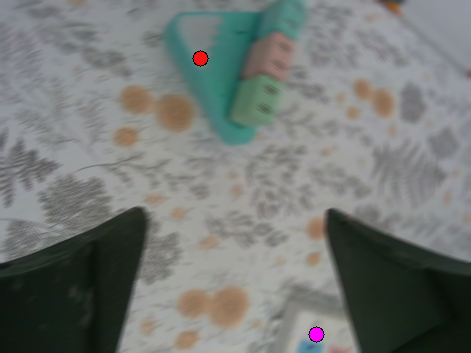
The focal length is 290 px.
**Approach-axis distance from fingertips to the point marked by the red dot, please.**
I'd say 6.9 in.

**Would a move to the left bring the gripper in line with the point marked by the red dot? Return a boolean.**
true

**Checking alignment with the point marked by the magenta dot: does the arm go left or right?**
From what I can see, right.

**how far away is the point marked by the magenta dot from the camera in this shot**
Around 12.9 in.

